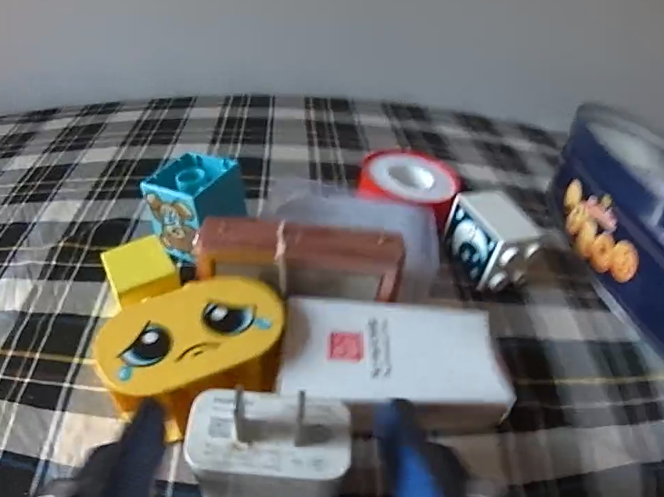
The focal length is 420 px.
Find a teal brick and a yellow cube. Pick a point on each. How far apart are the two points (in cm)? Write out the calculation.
Teal brick: at (195, 194), depth ≈ 16.1 cm
Yellow cube: at (139, 270), depth ≈ 15.4 cm
Difference in the image plane ≈ 3.6 cm
Depth difference = 16.1 − 15.4 = 0.7 cm
Distance = √(difference in the image plane² + depth difference²) = √(3.6² + 0.7²) = 3.7 cm
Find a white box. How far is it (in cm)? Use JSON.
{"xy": [389, 360], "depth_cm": 13.1}
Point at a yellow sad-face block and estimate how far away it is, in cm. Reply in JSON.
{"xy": [191, 342], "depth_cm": 12.9}
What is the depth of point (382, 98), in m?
0.35
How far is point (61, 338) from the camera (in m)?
0.17
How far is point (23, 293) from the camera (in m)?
0.18
